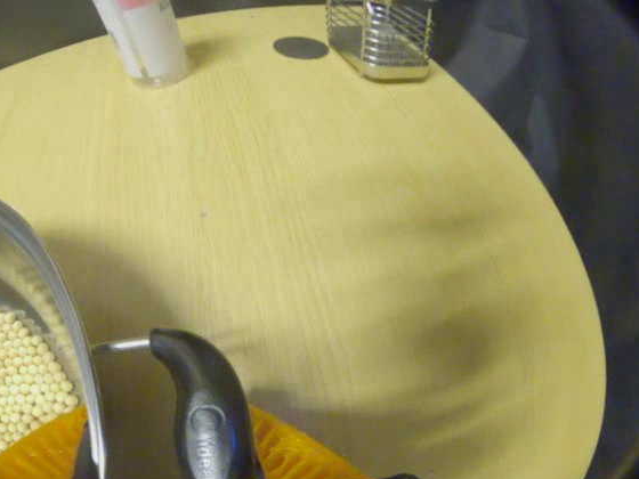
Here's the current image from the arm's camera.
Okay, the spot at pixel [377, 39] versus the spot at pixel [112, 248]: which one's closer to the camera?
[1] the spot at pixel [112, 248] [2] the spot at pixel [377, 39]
[1]
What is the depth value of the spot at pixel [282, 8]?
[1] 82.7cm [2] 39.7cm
[2]
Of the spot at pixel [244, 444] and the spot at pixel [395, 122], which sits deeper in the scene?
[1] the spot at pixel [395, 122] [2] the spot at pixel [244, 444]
[1]
